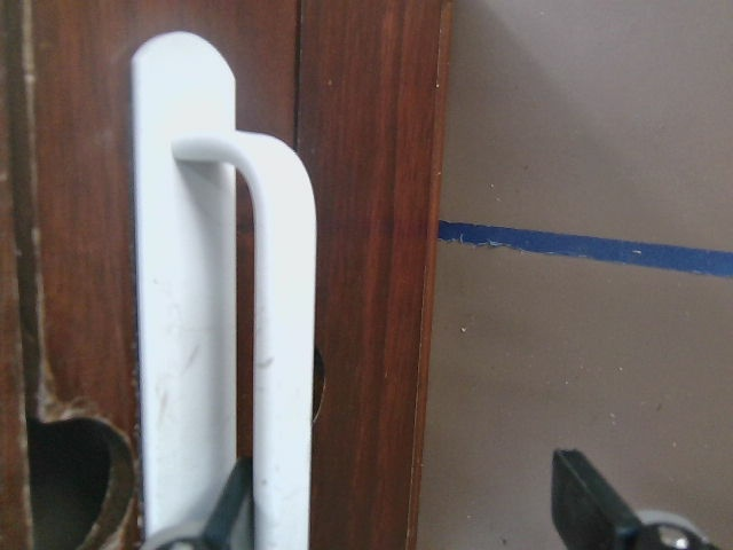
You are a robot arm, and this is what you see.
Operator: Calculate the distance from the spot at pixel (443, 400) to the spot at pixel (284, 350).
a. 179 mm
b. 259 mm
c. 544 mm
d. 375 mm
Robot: a
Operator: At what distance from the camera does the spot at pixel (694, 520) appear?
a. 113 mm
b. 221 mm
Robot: b
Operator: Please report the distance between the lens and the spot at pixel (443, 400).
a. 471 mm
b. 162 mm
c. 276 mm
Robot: c
